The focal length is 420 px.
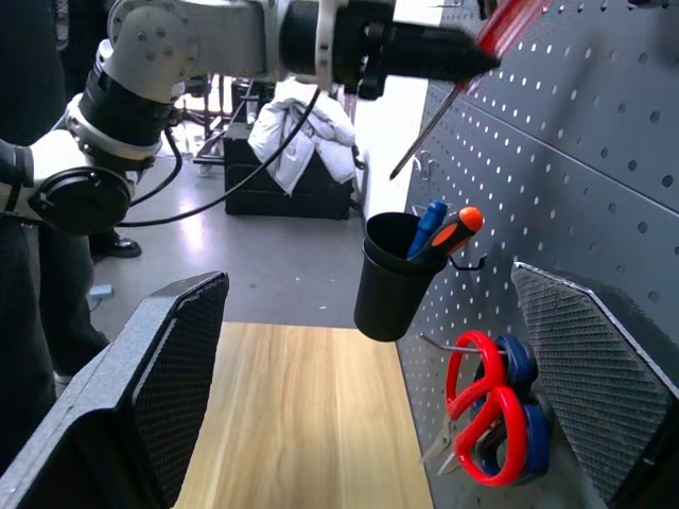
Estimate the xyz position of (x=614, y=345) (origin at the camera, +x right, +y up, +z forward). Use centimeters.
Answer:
(4.6, -1.5, 6.9)

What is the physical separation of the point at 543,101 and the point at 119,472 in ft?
1.16

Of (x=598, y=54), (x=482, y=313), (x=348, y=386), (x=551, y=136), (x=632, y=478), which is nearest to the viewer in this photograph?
(x=632, y=478)

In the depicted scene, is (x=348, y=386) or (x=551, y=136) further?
(x=348, y=386)

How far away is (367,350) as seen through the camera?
663 mm

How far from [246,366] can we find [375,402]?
191 millimetres

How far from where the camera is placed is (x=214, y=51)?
0.921 ft

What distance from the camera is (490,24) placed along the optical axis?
0.869 feet

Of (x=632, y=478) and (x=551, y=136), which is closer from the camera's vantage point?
(x=632, y=478)

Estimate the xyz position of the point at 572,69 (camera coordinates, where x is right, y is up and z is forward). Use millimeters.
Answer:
(165, 127, 287)

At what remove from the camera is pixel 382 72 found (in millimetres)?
270

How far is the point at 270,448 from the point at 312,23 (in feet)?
1.46

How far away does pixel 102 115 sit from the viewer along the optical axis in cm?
30.1

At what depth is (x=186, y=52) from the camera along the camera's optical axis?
0.28 m

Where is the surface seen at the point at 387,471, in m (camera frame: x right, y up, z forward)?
(0.062, -0.252, 0.479)

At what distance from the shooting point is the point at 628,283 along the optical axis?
0.751ft

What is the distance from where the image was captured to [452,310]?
0.50 meters

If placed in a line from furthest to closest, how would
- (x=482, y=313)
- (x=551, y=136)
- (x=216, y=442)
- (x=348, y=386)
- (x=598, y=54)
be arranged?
(x=348, y=386) → (x=216, y=442) → (x=482, y=313) → (x=551, y=136) → (x=598, y=54)

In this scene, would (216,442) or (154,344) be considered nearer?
(154,344)

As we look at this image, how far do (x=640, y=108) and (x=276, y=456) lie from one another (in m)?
0.47

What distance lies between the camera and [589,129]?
0.875 feet

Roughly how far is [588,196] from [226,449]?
45.1 cm

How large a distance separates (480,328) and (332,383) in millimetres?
261
